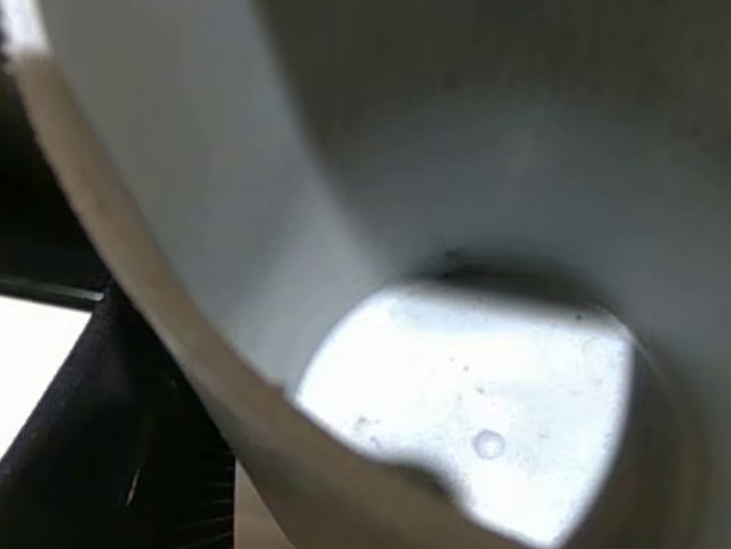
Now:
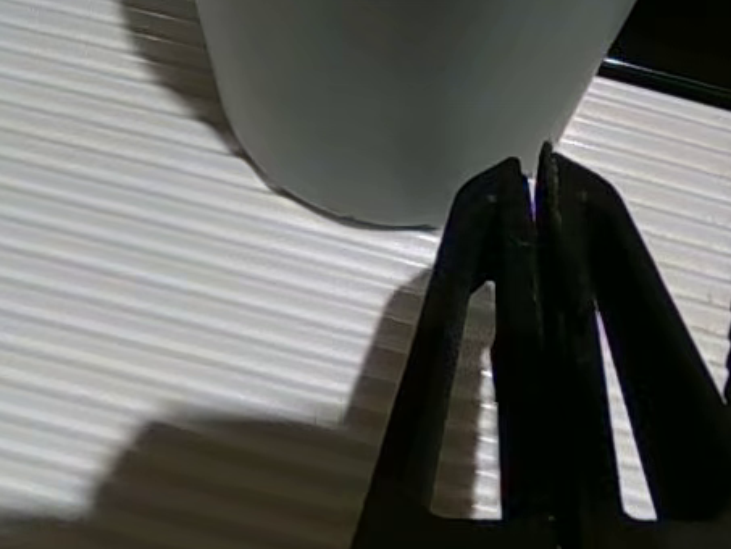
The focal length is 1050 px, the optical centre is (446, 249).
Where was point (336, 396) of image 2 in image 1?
out of view
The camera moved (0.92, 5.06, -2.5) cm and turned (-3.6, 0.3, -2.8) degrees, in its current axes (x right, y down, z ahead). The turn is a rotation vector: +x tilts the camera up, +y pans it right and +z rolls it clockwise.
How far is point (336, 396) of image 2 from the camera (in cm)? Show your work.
In image 1: out of view, so can't triangulate
Depth ≈ 15.4 cm
